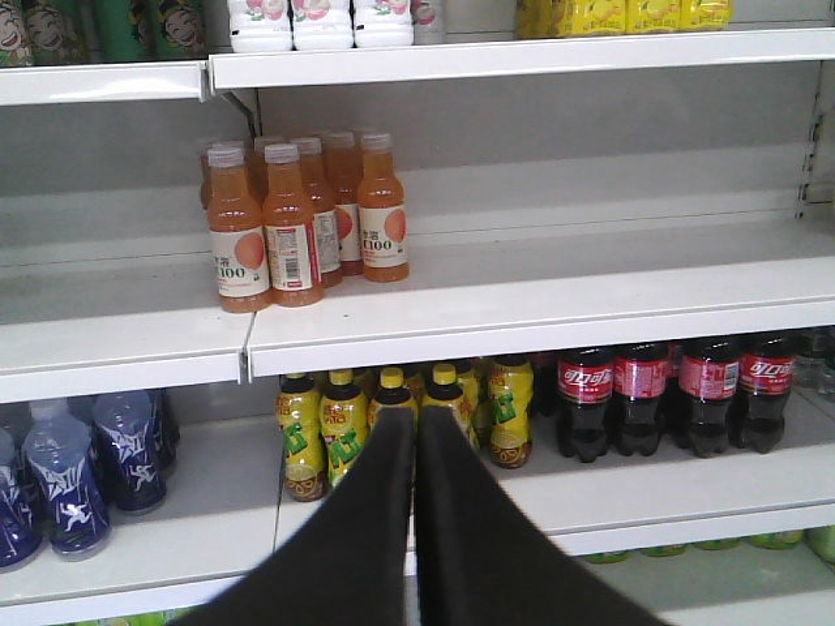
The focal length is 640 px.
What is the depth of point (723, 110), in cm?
103.3
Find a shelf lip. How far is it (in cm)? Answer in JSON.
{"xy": [799, 44], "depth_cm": 65.4}
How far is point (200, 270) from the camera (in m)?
0.968
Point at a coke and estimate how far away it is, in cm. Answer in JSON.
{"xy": [583, 368], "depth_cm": 92.5}
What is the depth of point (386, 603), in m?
0.061
